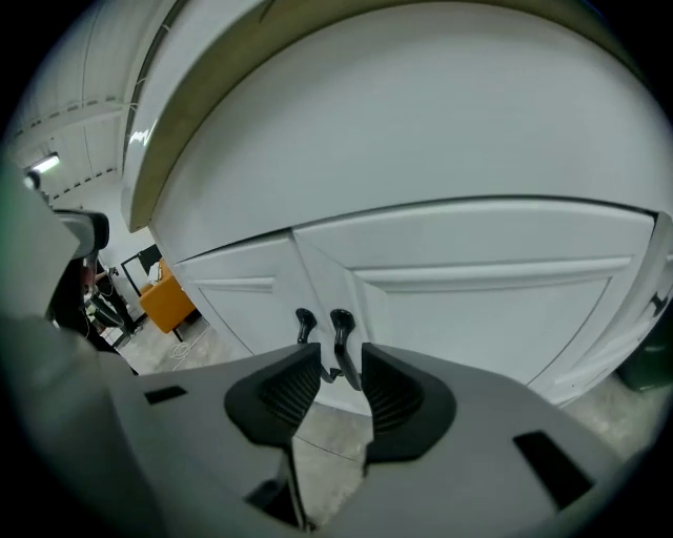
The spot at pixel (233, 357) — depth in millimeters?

871

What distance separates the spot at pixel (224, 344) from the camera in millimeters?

979

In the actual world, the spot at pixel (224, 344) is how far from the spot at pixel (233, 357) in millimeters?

191

